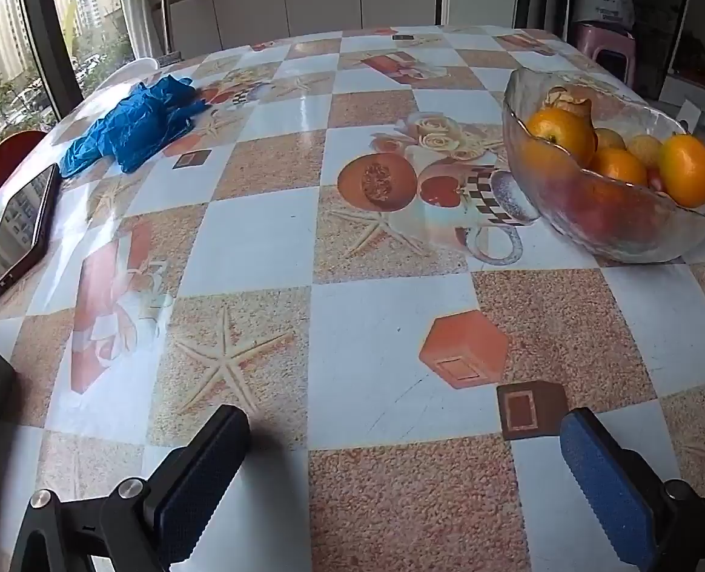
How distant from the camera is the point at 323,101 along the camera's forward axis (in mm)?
266

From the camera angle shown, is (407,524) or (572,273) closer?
(407,524)

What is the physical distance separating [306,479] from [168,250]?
13.3cm

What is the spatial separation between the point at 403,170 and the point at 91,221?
0.690 ft

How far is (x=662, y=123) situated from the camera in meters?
0.14

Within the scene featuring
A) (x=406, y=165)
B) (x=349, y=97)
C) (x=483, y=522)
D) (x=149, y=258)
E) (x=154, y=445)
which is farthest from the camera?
(x=349, y=97)

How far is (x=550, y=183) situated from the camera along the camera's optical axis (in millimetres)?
128

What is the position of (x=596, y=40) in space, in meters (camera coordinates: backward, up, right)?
(-1.007, 1.009, 0.919)

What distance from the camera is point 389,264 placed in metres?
0.15

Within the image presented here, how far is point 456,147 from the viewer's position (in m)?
0.21

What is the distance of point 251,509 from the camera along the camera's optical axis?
9.9cm

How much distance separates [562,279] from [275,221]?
0.444 ft

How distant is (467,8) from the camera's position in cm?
103.9

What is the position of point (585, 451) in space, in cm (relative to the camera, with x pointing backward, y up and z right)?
(-7.8, -4.4, 6.1)

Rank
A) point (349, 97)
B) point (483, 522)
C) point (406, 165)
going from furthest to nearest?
point (349, 97), point (406, 165), point (483, 522)

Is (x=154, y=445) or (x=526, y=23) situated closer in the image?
(x=154, y=445)

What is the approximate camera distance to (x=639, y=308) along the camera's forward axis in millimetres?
126

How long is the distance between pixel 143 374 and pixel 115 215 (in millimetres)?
130

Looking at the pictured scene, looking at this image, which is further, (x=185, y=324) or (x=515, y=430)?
(x=185, y=324)

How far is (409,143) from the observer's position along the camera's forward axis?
0.21 m

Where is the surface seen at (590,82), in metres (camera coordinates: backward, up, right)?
(-0.274, 0.209, 0.226)

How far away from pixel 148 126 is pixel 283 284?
20.7 centimetres

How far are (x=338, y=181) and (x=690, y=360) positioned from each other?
0.629ft
